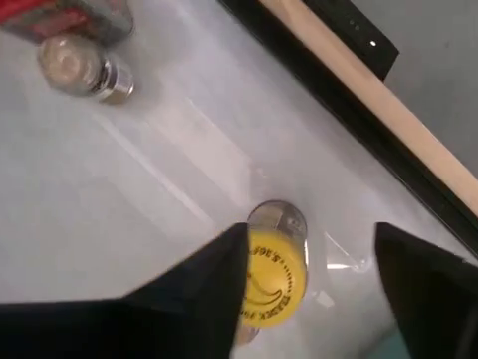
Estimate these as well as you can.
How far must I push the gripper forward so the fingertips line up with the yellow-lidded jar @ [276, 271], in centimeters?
About 4.0 centimeters.
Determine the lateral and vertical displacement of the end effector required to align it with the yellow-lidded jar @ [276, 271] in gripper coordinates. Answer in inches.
You'd move 0.5 inches left and 1.7 inches down.
